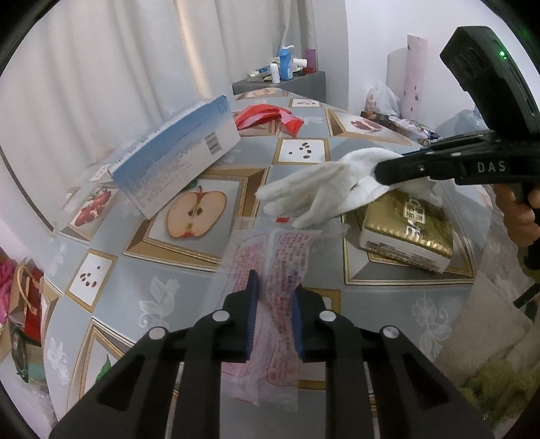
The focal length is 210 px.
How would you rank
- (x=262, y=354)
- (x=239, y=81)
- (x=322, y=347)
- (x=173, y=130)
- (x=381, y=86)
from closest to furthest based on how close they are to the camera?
(x=322, y=347)
(x=262, y=354)
(x=173, y=130)
(x=239, y=81)
(x=381, y=86)

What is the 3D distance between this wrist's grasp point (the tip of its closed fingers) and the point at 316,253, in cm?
4.4

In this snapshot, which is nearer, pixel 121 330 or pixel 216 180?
pixel 121 330

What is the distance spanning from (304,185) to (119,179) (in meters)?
0.169

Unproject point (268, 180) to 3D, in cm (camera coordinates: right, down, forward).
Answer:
(-0.2, -5.0, 21.5)

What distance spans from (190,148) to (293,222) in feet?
0.453

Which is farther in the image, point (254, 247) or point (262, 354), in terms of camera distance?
point (254, 247)

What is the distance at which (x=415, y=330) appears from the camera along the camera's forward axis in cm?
10.1

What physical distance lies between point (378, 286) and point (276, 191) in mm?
108

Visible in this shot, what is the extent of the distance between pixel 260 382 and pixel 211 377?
67 millimetres

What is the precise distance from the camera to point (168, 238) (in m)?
0.181

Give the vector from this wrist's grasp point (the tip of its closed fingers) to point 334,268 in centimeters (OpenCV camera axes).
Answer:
(4.7, -0.6, 1.2)

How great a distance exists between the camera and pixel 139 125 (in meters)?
0.854

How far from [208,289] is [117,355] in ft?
0.326

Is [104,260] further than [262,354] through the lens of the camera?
Yes

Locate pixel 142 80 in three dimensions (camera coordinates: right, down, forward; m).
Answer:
(-0.644, -0.747, 0.708)

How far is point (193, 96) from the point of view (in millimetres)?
903

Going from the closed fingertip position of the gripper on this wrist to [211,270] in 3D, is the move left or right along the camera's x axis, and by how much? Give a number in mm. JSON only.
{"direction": "left", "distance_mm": 44}

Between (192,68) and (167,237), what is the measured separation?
107.6 centimetres

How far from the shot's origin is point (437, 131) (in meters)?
1.113

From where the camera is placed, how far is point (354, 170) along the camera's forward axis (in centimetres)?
14.9

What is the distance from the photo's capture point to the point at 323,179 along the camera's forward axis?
15.3cm

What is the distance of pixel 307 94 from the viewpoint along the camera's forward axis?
1033mm

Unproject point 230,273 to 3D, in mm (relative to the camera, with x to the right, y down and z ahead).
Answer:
(-29, 33, 151)

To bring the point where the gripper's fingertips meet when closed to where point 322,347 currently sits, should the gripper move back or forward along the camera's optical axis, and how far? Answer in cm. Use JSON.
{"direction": "back", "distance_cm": 6.6}

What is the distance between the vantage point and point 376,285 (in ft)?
0.422

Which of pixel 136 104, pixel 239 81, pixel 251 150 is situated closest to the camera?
pixel 251 150
